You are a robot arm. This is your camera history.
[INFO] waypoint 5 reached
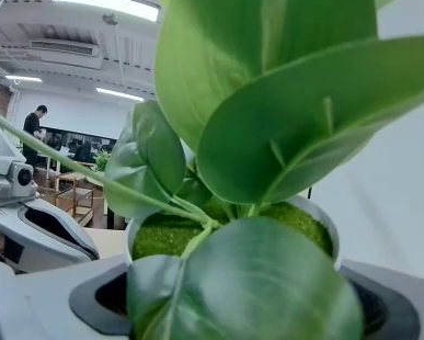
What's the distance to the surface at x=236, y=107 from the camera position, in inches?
2.4
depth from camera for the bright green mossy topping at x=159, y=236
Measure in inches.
3.9
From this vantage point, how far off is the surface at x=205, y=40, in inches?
2.3
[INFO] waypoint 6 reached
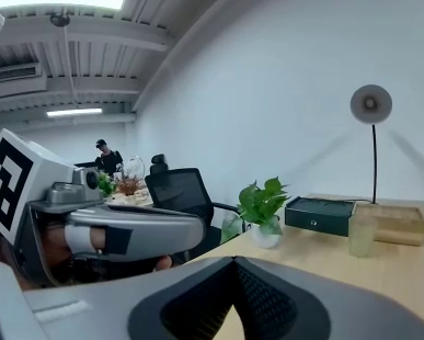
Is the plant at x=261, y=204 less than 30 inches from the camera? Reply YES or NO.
YES.
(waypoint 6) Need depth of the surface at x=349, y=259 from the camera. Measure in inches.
11.5
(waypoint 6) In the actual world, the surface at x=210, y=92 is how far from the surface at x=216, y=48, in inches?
17.6
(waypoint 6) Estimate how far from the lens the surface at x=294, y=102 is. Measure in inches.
37.0
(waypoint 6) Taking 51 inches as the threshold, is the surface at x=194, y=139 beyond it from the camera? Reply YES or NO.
YES.
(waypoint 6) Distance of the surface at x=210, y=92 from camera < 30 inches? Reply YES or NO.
NO.
